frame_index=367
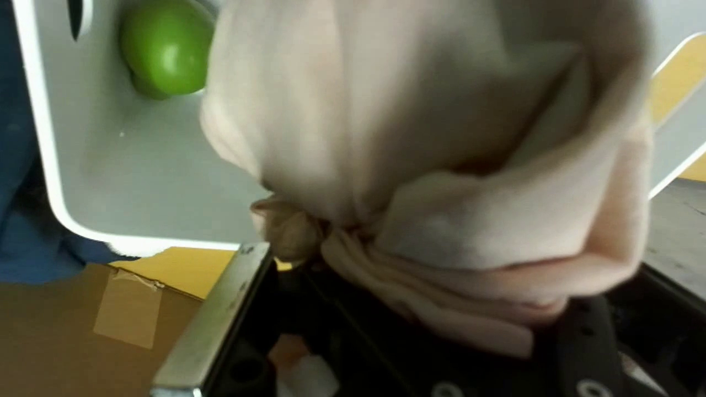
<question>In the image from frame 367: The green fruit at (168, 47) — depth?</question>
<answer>24.3 centimeters</answer>
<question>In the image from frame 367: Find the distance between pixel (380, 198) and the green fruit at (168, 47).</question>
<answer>20.6 centimeters</answer>
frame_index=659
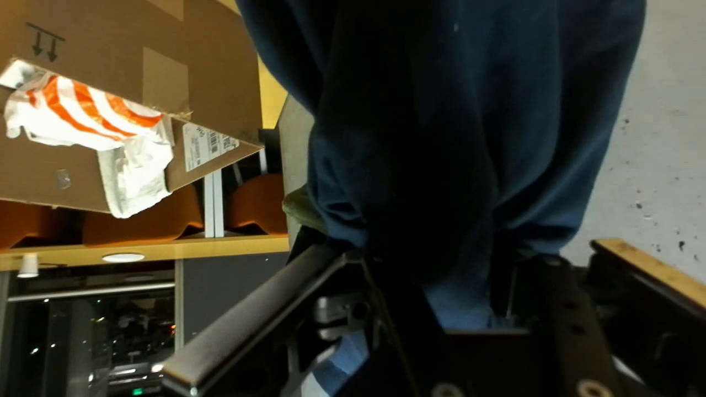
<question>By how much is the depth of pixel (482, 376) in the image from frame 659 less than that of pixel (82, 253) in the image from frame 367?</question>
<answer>21.4 centimeters</answer>
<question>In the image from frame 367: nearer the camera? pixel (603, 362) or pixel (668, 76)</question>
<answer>Pixel (603, 362)</answer>
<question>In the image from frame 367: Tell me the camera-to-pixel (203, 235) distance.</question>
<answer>23.8 centimeters</answer>
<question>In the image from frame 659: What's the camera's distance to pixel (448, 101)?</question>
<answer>13.5 centimeters</answer>
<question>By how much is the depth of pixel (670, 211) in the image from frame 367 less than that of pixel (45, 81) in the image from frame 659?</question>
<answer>11.3 centimeters</answer>
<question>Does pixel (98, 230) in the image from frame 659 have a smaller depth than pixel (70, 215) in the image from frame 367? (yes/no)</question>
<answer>No</answer>
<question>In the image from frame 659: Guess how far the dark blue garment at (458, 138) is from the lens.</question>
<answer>13.8 centimeters</answer>
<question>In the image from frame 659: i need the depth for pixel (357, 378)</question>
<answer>8.1 centimeters</answer>
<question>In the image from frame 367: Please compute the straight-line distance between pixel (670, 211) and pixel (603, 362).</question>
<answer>55.7 centimeters</answer>
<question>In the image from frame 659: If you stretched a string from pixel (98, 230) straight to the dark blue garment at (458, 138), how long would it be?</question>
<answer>255.9 centimeters</answer>
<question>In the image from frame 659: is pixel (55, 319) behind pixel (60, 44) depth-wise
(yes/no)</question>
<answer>Yes</answer>
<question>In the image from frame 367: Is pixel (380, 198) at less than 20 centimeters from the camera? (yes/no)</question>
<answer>Yes</answer>
